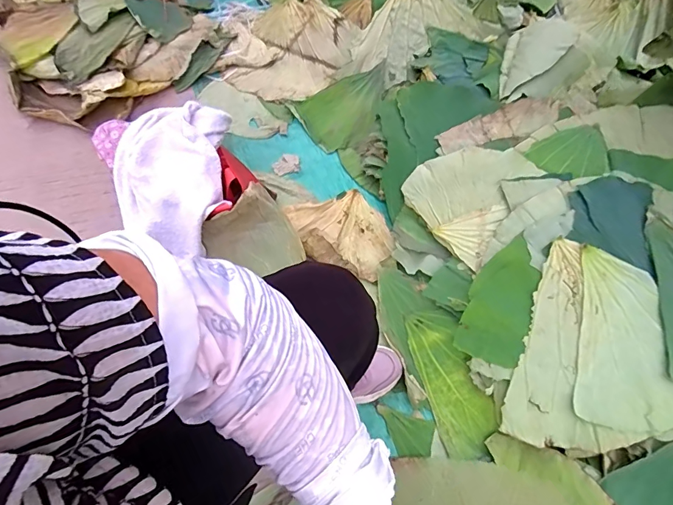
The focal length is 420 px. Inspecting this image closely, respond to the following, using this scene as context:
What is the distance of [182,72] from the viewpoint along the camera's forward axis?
42.87 inches

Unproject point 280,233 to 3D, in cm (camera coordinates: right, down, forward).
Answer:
(-10.1, -3.4, 75.2)

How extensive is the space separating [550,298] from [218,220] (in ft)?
1.854

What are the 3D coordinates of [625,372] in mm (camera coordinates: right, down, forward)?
(458, 189, 663)

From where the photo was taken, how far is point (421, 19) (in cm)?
101.5

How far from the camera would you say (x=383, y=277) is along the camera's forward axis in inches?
32.93

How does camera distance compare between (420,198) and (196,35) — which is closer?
(420,198)

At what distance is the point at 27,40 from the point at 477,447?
1.357m

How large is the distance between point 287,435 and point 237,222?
0.487m

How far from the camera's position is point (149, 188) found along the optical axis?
0.650 metres

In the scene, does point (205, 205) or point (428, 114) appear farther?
point (428, 114)

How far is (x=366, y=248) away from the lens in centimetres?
86.8

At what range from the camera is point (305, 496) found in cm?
27.1

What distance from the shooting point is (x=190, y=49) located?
110.5 cm

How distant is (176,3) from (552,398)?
1.305 meters

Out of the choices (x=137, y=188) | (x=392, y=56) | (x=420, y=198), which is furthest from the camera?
(x=392, y=56)

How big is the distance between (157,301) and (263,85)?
3.197 feet

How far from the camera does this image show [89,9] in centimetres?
106.7

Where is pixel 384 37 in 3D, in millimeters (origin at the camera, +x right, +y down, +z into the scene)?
(119, -527, 1027)

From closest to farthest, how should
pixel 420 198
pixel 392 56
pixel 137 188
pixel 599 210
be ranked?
pixel 137 188, pixel 599 210, pixel 420 198, pixel 392 56

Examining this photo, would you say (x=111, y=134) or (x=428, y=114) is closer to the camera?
(x=111, y=134)

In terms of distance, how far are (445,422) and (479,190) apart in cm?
42.9

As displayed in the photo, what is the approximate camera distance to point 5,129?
1.021m
